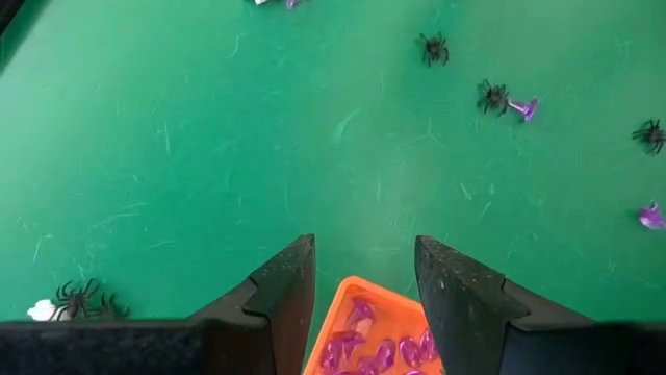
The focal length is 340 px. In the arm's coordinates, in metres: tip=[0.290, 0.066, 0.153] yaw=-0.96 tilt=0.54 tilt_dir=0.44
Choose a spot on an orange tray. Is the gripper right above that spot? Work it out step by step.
Orange tray: at (401, 322)
Going straight down, the gripper lands at: (329, 252)
Offset right in the picture ≈ 0.055 m
Offset up in the picture ≈ -0.053 m
Picture right, in the arm's axes = (cos(yaw), sin(yaw)) = (cos(-0.96), sin(-0.96)) = (0.574, -0.819)
Picture up, in the arm's axes = (-sin(yaw), cos(yaw)) = (0.819, 0.574)
Move = offset right × picture right + offset up × picture up = 0.055 × (0.574, -0.819) + (-0.053) × (0.819, 0.574) = (-0.012, -0.075) m
Goal = tip + move = (0.290, 0.066) + (-0.012, -0.075) = (0.278, -0.009) m
Distance to move = √((-0.012)² + (-0.075)²) = 0.076 m
Lined up (within 0.02 m)? 0.076 ≥ 0.02, so no
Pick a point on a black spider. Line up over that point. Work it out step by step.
Black spider: at (495, 94)
Going straight down, the gripper lands at: (329, 252)
Offset right in the picture ≈ 0.147 m
Offset up in the picture ≈ 0.137 m
Picture right, in the arm's axes = (cos(yaw), sin(yaw)) = (cos(-0.96), sin(-0.96)) = (0.574, -0.819)
Picture up, in the arm's axes = (-sin(yaw), cos(yaw)) = (0.819, 0.574)
Move = offset right × picture right + offset up × picture up = 0.147 × (0.574, -0.819) + 0.137 × (0.819, 0.574) = (0.197, -0.042) m
Goal = tip + move = (0.290, 0.066) + (0.197, -0.042) = (0.487, 0.024) m
Distance to move = √(0.197² + (-0.042)²) = 0.201 m
Lined up to begin with (within 0.02 m)? 0.201 ≥ 0.02, so no
